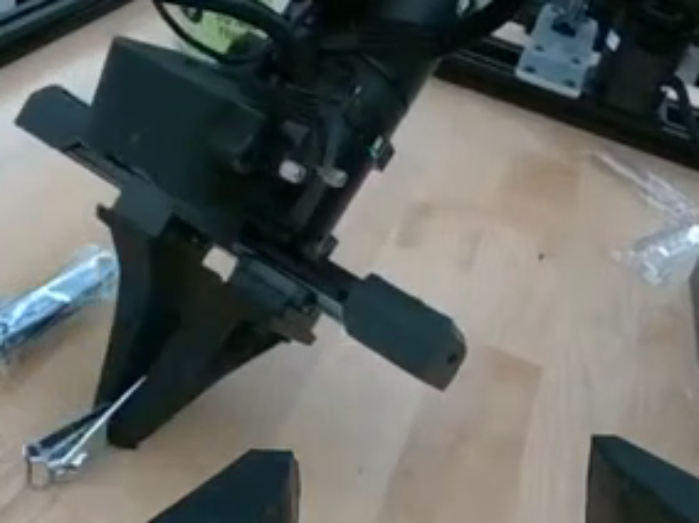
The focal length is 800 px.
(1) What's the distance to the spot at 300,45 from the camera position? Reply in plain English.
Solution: 25.4 cm or so.
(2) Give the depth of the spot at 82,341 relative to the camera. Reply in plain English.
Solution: I'd say 32.0 cm.
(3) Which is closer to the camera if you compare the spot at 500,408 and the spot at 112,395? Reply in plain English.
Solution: Going with the spot at 112,395.
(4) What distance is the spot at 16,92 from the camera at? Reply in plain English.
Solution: The depth is 46.4 cm.
